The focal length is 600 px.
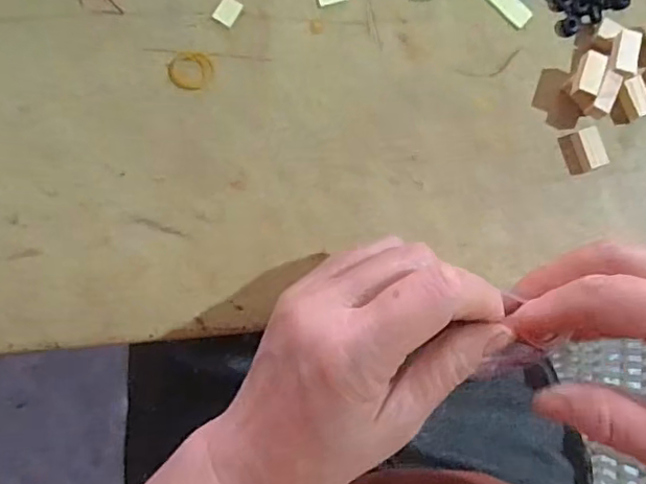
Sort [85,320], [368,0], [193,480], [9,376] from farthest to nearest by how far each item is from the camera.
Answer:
[9,376] > [368,0] > [85,320] > [193,480]

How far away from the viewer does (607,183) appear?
0.30 metres

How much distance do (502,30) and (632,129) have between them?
0.282ft

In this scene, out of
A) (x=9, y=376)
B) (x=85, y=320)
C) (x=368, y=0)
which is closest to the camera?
(x=85, y=320)

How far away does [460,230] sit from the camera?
0.955 feet

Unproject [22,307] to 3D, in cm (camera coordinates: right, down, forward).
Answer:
(-12.7, 3.0, 27.7)

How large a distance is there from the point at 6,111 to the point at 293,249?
0.14m

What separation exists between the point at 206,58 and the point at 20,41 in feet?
0.27

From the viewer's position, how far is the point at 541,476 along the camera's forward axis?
436mm

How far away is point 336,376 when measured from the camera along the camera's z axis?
0.20 meters

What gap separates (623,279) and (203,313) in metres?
0.18

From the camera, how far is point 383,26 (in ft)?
1.01

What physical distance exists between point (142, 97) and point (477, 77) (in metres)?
0.16

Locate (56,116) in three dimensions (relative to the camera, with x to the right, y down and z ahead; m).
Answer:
(-0.118, -0.055, 0.297)

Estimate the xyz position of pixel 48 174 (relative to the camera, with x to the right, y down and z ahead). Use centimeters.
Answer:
(-12.1, -2.9, 29.4)

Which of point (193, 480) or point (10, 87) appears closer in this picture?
point (193, 480)

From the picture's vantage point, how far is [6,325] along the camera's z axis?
0.906 ft

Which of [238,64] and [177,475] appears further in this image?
[238,64]

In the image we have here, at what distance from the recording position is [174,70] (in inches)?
11.78

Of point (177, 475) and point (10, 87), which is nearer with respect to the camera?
point (177, 475)

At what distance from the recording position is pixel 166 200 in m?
0.29

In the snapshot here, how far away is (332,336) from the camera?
20.3 centimetres

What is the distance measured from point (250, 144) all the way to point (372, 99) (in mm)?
63
